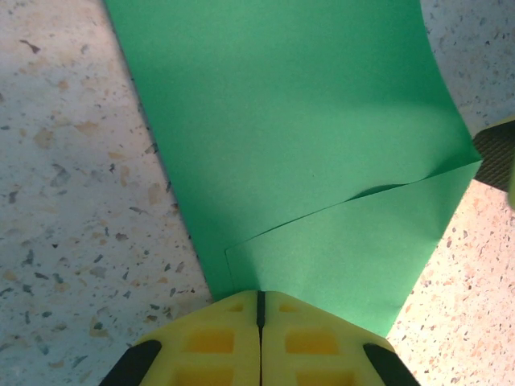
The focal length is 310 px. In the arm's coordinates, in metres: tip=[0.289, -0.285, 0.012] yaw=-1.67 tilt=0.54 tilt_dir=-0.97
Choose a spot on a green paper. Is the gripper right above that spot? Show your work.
Green paper: at (294, 108)
Spot straight below the gripper: (258, 303)
Offset right in the image ≈ 0.010 m
Offset up in the image ≈ 0.058 m
Image right, in the arm's axes = (cos(yaw), sin(yaw)) = (cos(-1.67), sin(-1.67)) = (-0.099, -0.995)
Image up, in the arm's axes = (-sin(yaw), cos(yaw)) = (0.995, -0.099)
Move = offset right × image right + offset up × image up = 0.010 × (-0.099, -0.995) + 0.058 × (0.995, -0.099) = (0.057, -0.016) m
New position = tip + move = (0.289, -0.285) + (0.057, -0.016) = (0.346, -0.301) m
Distance to move = √(0.057² + (-0.016)²) = 0.059 m
Lined up (within 0.02 m)? 0.059 ≥ 0.02, so no
